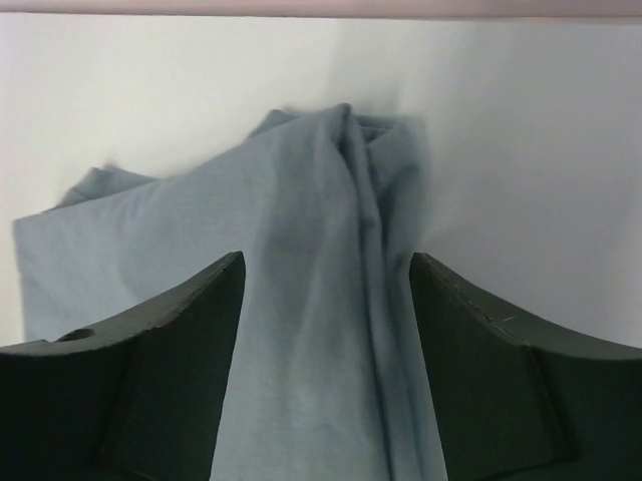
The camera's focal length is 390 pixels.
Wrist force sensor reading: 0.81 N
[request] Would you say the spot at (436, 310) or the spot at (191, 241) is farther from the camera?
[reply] the spot at (191, 241)
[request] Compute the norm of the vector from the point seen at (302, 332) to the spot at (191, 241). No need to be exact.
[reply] 89 millimetres
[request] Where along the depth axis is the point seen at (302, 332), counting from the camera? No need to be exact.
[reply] 180 millimetres
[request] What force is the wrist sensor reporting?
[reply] 0.81 N
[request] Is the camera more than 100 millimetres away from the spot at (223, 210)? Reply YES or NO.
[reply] YES
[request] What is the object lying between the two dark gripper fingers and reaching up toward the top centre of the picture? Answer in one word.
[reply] Cloth
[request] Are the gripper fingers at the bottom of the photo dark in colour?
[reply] Yes, both gripper fingers are dark.
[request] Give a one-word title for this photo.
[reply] Fabric
